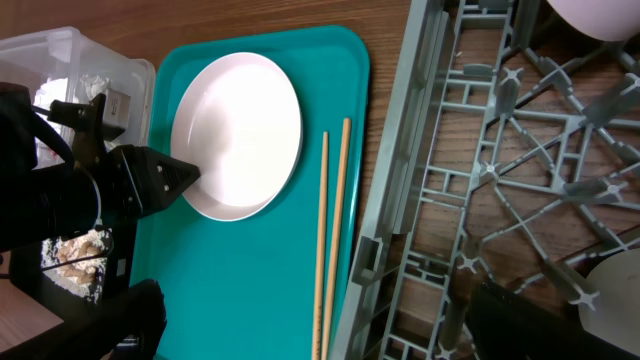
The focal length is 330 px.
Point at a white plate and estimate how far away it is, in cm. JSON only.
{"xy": [236, 133], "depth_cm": 36.9}
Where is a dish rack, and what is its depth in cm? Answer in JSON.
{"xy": [447, 90], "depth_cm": 26.5}
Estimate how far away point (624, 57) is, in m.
0.212
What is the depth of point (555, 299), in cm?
22.7
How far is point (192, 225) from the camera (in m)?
0.398
